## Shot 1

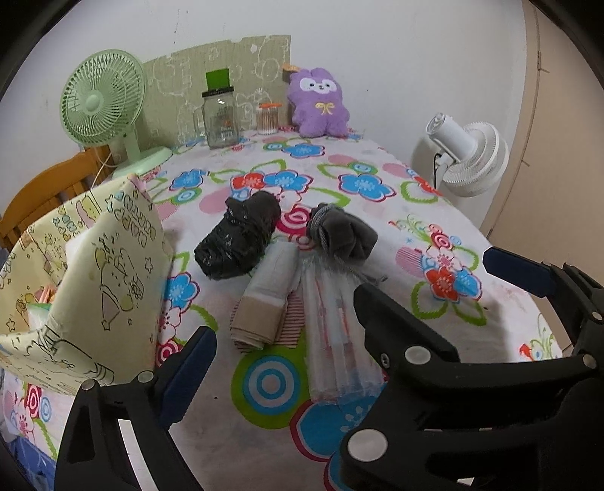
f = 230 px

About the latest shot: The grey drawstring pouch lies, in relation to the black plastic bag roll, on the right side of it in the image.
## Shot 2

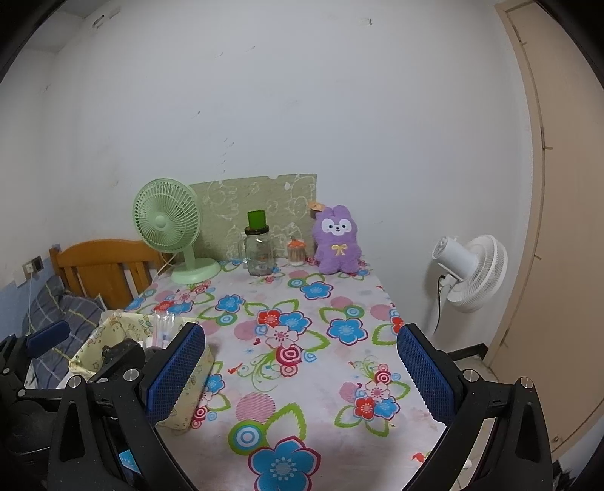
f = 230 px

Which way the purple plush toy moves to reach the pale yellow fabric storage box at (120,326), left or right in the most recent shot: left.
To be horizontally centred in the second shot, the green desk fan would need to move right.
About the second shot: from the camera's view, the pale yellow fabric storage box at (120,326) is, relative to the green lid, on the left.
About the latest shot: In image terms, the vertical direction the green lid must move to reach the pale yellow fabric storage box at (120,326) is down.
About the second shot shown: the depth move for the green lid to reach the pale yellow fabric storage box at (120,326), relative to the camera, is closer
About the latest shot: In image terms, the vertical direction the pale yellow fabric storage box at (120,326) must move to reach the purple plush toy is up.
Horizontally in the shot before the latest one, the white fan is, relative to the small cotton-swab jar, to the right.
